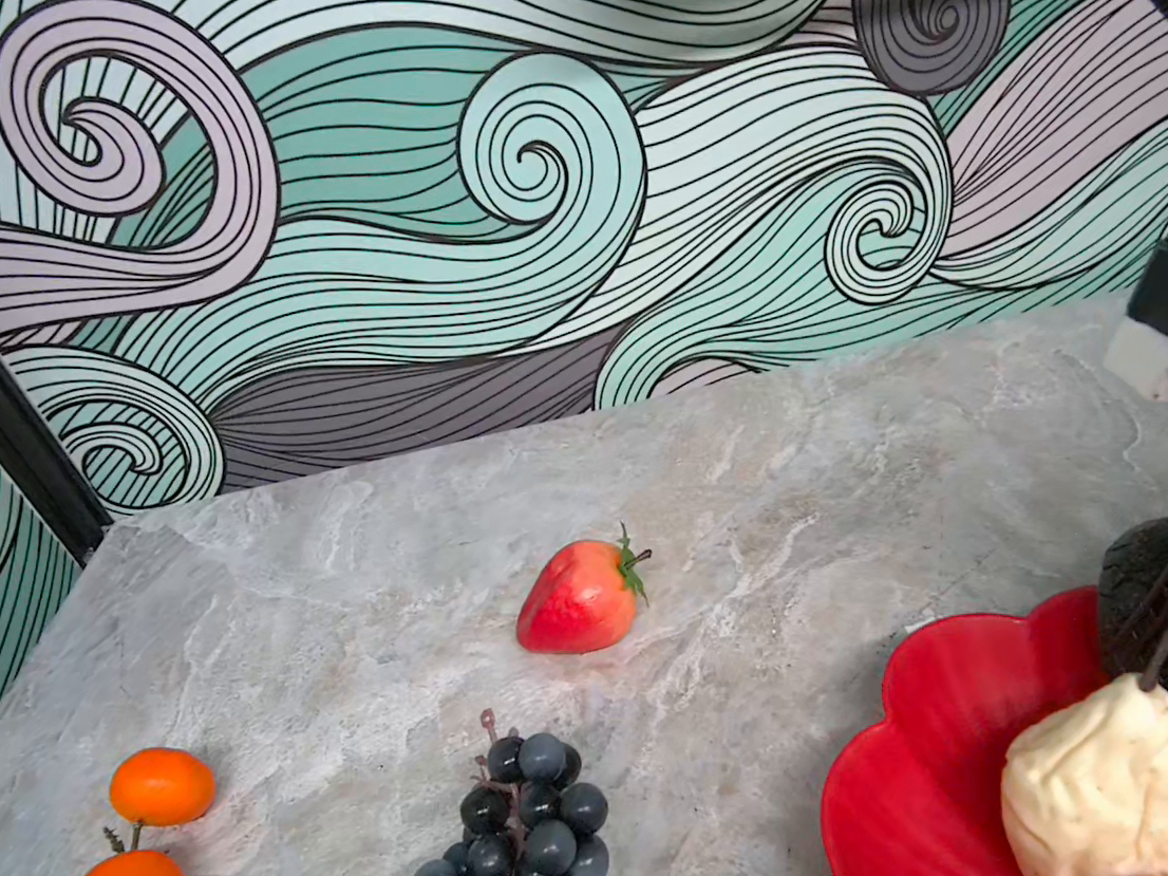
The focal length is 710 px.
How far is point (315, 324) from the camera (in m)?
0.56
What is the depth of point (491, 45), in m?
0.48
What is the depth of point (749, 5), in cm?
49.6
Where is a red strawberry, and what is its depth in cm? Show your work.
Pixel: (578, 602)
Edge pixels: (529, 594), (643, 594)
Apparent span = 643 - 529 = 114 px
Real span ≈ 6.5 cm
Distance from the camera = focal length × real span / apparent span = 710 × 6.5 / 114 = 40.5 cm
